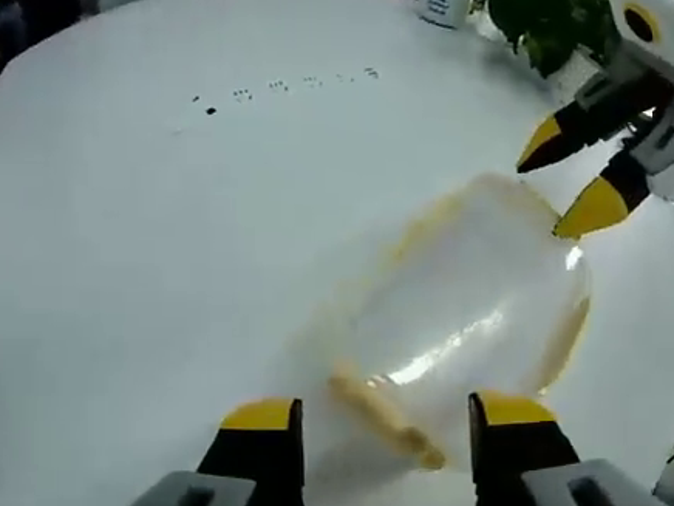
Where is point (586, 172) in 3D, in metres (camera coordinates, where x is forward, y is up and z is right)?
(0.354, 0.115, 0.347)

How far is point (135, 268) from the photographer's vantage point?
21.3cm

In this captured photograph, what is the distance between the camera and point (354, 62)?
0.386 meters

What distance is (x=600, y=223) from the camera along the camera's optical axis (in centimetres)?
13.9

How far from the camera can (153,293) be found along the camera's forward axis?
0.678 ft

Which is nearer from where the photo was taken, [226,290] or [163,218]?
[226,290]

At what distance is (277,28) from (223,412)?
19.97 inches

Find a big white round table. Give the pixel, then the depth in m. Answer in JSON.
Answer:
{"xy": [118, 234], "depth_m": 0.224}

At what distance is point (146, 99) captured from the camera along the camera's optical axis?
1.006 ft

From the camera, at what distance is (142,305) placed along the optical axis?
20.1cm

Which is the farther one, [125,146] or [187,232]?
[125,146]

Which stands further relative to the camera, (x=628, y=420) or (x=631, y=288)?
(x=631, y=288)

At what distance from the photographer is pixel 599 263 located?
0.272 meters

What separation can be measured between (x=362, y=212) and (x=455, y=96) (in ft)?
0.816

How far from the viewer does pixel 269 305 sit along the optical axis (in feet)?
0.705

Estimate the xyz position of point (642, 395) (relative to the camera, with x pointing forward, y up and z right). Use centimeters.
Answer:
(19.7, -15.0, 29.9)

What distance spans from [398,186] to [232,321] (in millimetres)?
177

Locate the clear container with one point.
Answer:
[466, 304]

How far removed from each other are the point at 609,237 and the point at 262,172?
0.398m
